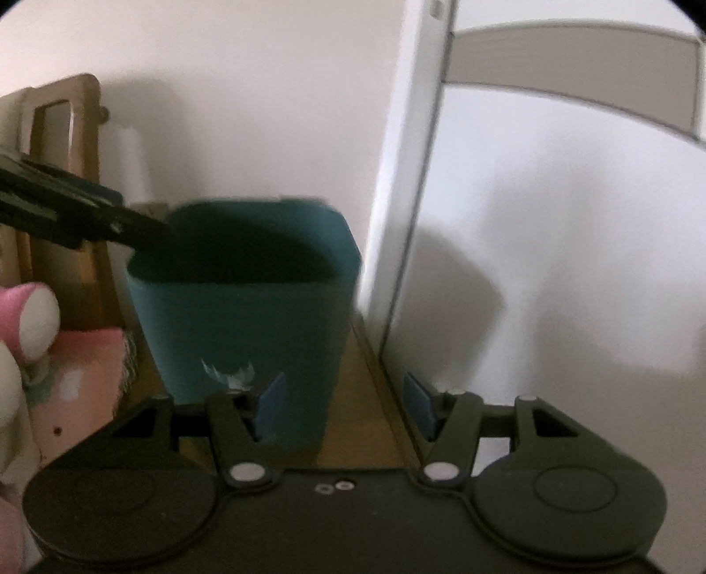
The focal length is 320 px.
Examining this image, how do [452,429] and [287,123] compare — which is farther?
[287,123]

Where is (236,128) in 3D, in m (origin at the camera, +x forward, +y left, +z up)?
(0.577, 0.216, 0.350)

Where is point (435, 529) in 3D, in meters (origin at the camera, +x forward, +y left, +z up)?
(0.043, -0.015, -0.036)

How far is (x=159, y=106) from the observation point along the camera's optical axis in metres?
0.512

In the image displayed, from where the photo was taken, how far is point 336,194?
2.294ft

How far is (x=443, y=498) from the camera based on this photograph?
51 mm

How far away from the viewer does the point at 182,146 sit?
573 mm

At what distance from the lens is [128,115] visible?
0.504 metres

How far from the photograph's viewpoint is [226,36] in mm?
461

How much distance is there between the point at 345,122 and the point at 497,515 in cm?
69.5

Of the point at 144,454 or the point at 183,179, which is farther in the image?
the point at 183,179

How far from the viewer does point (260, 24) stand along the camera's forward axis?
459 mm

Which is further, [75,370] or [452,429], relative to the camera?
[75,370]

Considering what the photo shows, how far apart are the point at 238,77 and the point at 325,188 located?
0.306 m

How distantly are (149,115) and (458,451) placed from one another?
0.748m

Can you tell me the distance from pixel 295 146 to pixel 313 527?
0.686 m

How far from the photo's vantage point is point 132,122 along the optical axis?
516 millimetres

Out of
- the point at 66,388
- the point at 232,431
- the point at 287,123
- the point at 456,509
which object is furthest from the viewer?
the point at 287,123

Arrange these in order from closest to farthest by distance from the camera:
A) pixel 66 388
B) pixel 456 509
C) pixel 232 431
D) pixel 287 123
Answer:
1. pixel 456 509
2. pixel 232 431
3. pixel 66 388
4. pixel 287 123

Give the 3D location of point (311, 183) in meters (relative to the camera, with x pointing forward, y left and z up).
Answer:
(0.675, 0.071, 0.253)

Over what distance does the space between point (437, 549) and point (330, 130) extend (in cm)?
69.5

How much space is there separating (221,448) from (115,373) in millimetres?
580

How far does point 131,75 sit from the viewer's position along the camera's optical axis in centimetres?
45.7
